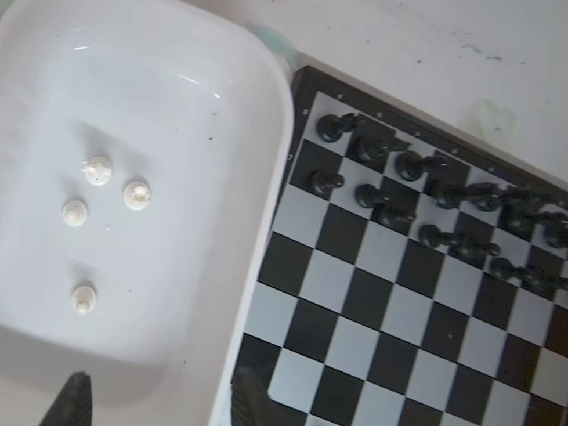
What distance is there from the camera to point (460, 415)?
0.34 m

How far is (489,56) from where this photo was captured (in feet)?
1.21

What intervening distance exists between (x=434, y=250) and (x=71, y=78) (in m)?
0.28

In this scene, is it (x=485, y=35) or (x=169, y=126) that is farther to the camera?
(x=485, y=35)

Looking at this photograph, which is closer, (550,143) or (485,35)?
(485,35)

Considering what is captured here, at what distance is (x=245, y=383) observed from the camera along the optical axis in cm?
9.2

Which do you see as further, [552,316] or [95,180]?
[552,316]

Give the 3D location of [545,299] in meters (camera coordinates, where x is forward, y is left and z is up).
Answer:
(0.368, -0.180, -0.056)

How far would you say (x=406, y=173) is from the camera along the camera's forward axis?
30.7 cm

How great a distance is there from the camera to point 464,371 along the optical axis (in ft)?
1.11

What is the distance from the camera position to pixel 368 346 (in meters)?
0.31

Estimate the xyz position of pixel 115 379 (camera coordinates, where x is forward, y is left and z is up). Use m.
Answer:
(0.246, 0.110, -0.102)

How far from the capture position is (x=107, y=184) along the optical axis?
0.24 m

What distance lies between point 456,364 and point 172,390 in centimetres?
20.3

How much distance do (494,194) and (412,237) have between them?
63mm

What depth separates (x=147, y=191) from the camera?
24.8 centimetres

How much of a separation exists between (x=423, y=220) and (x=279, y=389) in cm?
15.1

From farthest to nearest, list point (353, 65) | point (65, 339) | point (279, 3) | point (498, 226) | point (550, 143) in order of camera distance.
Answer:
1. point (550, 143)
2. point (498, 226)
3. point (353, 65)
4. point (279, 3)
5. point (65, 339)

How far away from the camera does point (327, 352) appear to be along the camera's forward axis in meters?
0.29

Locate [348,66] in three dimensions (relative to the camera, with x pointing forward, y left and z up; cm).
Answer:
(31.6, -4.5, 10.4)

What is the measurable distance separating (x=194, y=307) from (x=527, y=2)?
0.35 m

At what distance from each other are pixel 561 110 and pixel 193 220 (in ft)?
1.04

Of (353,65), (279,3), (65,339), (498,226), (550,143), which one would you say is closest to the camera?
(65,339)
